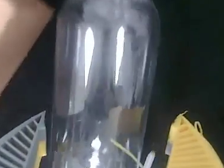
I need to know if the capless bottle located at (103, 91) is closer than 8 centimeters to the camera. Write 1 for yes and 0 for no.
0

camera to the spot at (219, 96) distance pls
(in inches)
6.5 inches.

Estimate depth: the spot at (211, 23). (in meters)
0.161 meters.

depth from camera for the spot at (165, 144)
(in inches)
6.9 inches.

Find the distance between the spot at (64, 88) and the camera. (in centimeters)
14.0 centimeters.

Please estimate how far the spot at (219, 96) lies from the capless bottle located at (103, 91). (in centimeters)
7.2 centimeters.

